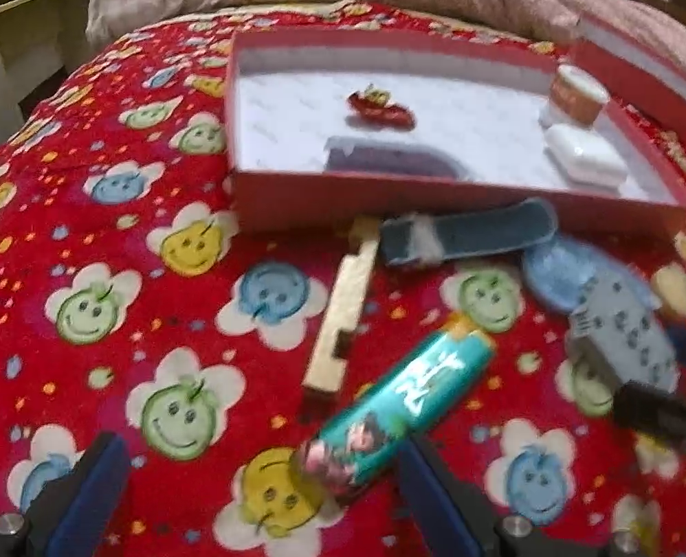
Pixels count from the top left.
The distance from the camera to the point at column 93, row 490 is 8 centimetres.
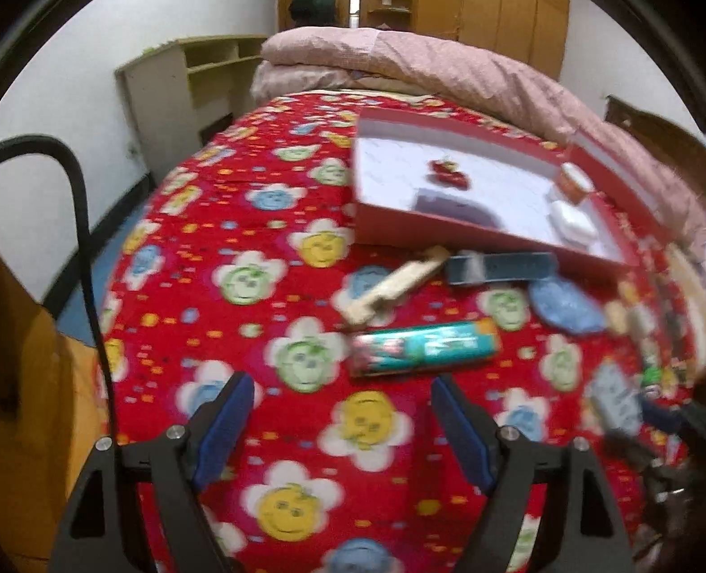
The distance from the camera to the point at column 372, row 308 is 14 centimetres.
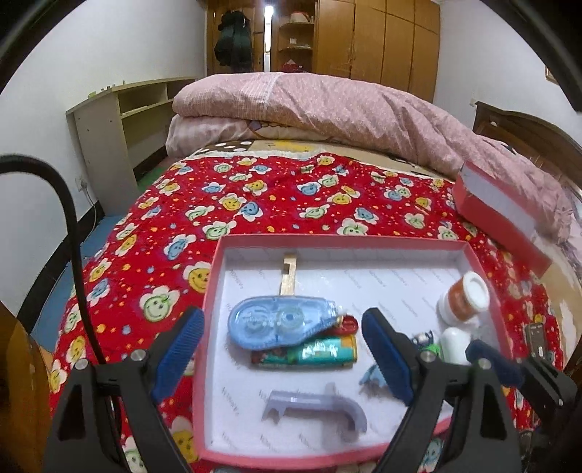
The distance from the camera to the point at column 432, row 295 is 19 centimetres.
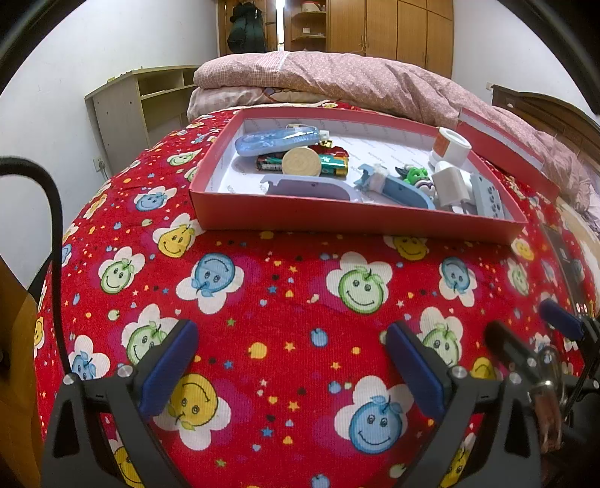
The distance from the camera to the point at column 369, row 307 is 12 centimetres.
